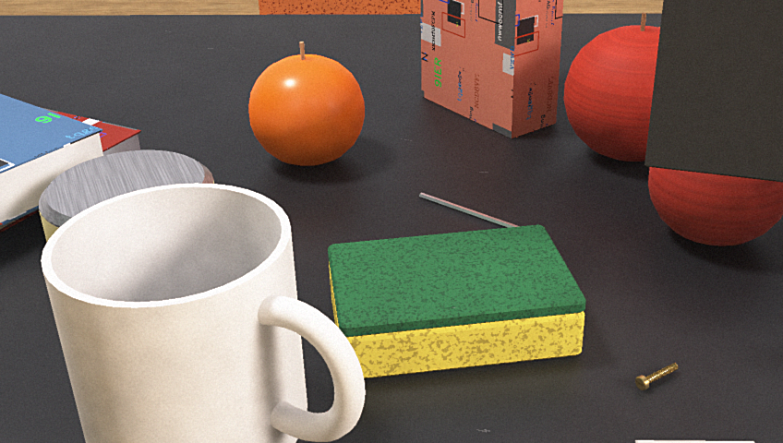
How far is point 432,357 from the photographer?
14.78 inches

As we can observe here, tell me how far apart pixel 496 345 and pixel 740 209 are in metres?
0.139

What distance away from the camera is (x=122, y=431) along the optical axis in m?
0.313

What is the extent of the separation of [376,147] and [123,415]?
29.8cm

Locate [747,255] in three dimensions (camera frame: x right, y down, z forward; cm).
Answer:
(17.3, 1.6, 45.2)

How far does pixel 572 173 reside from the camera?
536 mm

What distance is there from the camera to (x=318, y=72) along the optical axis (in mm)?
522

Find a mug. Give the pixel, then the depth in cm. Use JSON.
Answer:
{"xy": [195, 341], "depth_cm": 29.5}

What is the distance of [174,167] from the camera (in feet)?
1.563

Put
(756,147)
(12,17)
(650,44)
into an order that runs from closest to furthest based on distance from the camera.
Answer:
(756,147)
(650,44)
(12,17)

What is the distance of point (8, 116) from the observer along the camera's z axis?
52.3 cm

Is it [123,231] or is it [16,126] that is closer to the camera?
[123,231]

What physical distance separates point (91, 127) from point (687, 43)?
0.320m

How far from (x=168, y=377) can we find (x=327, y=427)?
55 mm

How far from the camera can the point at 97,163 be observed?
48.3 centimetres

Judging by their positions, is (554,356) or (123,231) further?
(554,356)

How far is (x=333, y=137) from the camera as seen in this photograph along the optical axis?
1.722 feet

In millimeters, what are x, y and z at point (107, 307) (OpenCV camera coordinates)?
(-88, 27, 287)
